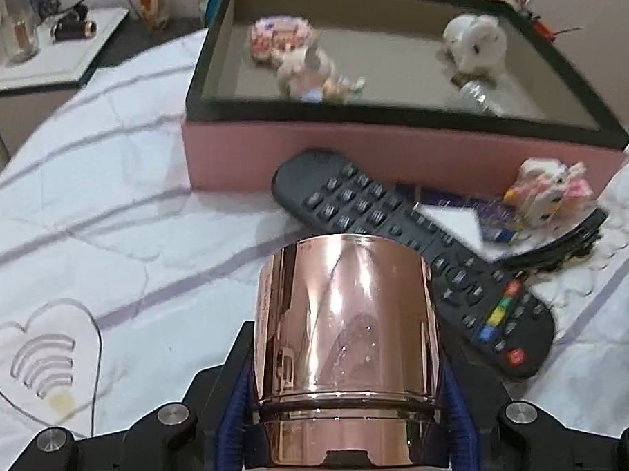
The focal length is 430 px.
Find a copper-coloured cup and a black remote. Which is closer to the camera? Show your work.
Copper-coloured cup: at (346, 365), depth ≈ 8.1 cm
Black remote: at (481, 300), depth ≈ 17.3 cm
Compare the depths: 8.1 < 17.3
Closer: copper-coloured cup
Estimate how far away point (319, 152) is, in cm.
21.2
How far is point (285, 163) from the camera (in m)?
0.205
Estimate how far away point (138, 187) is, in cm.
22.0
